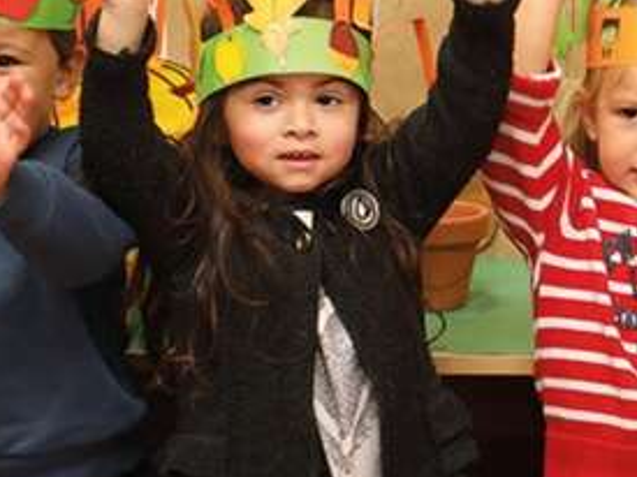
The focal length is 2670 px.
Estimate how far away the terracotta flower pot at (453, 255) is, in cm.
261.5
